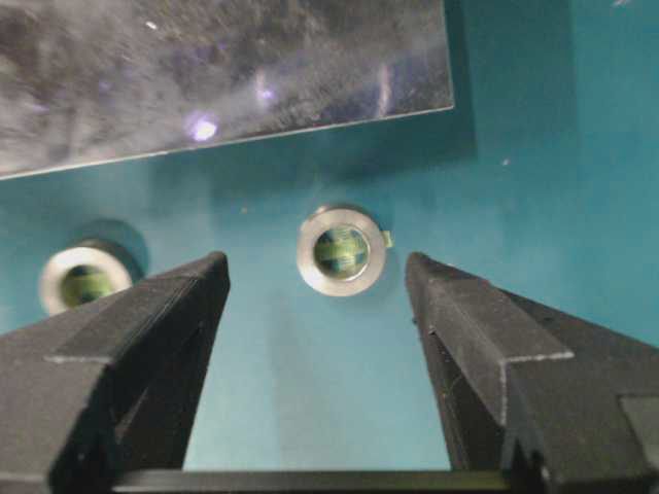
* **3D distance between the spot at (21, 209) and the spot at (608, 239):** 0.17 m
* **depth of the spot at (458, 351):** 0.12 m
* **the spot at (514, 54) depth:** 0.18 m
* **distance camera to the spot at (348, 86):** 0.16 m
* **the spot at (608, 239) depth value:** 0.19 m
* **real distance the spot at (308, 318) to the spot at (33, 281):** 0.08 m
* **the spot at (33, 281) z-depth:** 0.19 m
